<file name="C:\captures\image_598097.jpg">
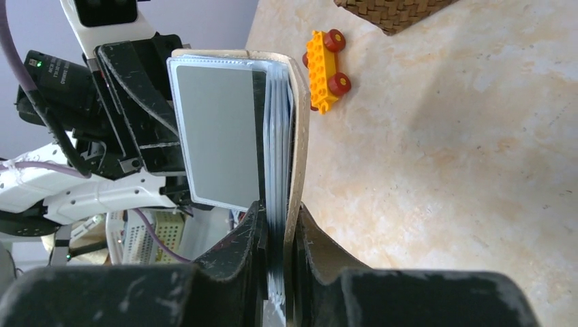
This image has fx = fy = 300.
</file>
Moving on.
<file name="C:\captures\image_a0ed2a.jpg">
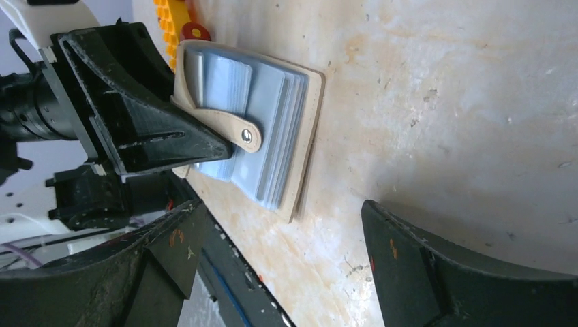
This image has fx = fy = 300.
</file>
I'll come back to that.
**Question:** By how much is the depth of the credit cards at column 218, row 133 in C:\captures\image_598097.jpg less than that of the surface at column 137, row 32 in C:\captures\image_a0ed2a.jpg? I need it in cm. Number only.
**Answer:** 4.9

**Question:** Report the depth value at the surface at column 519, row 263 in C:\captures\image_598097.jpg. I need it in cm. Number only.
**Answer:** 20.3

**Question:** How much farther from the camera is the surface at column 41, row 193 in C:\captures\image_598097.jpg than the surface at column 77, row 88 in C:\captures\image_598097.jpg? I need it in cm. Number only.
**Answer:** 12.9

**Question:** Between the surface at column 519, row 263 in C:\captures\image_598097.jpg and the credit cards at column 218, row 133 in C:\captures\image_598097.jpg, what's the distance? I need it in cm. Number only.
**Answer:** 22.2

